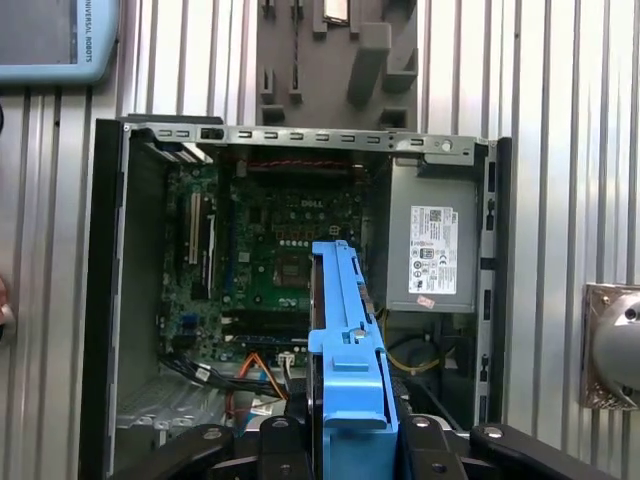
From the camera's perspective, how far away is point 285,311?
487mm

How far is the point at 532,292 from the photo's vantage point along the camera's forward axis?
51.4cm

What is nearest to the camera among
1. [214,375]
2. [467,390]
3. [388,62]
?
[467,390]

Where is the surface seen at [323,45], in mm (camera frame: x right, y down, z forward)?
(8, -256, 508)

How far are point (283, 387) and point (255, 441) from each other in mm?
344

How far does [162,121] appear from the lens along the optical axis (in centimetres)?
36.4

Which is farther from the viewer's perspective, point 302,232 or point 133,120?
point 302,232

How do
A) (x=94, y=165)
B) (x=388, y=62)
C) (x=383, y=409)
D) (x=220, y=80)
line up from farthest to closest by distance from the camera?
1. (x=220, y=80)
2. (x=388, y=62)
3. (x=94, y=165)
4. (x=383, y=409)

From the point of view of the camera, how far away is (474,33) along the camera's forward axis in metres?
0.52

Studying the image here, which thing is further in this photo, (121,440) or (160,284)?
(160,284)

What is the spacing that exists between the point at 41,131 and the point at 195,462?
56.6cm

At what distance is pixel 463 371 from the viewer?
0.35 metres

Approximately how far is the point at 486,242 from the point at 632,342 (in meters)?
0.27

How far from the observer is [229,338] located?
0.47 meters

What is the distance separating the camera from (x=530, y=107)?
519mm

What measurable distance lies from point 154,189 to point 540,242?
1.602ft

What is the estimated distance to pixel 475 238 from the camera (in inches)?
13.87

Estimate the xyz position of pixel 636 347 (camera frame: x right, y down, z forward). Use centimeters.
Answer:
(36.6, 11.8, 45.0)

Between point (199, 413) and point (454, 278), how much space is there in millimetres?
267

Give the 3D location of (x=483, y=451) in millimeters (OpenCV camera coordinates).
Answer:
(46, 57, 109)

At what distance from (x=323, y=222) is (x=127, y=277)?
231 mm

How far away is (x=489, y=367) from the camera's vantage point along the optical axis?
34.1cm

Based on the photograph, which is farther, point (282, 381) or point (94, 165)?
point (282, 381)
